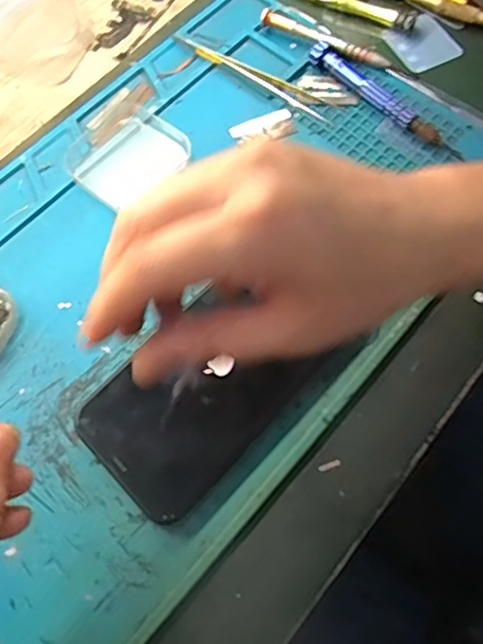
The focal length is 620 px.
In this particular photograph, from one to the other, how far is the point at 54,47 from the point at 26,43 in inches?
0.81

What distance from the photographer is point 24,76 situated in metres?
0.409

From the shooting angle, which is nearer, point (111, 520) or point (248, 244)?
point (248, 244)

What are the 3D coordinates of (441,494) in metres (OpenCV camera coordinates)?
(0.161, 0.135, 0.523)

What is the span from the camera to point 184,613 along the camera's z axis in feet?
0.989

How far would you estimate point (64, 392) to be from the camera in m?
0.335

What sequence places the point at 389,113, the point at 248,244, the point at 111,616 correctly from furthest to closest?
the point at 389,113 → the point at 111,616 → the point at 248,244

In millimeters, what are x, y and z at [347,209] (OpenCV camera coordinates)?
(37, -39, 210)

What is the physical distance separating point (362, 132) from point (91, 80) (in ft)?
0.619

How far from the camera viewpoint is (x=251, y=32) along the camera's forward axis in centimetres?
40.2

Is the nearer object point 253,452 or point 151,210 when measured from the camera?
point 151,210

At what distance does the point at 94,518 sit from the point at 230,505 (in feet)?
0.215

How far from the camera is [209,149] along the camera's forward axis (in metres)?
0.379

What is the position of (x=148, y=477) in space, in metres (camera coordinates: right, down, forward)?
(-0.044, 0.072, 0.313)

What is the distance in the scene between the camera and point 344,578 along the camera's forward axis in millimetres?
517

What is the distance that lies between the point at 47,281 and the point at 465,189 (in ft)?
0.772

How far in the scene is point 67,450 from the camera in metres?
0.327

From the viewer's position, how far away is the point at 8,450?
0.240m

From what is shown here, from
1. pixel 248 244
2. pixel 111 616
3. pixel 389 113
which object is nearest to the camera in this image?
pixel 248 244

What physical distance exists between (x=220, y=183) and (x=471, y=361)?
190mm

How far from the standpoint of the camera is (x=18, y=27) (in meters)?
0.413

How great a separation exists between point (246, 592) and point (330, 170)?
0.196 m

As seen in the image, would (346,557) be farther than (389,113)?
No
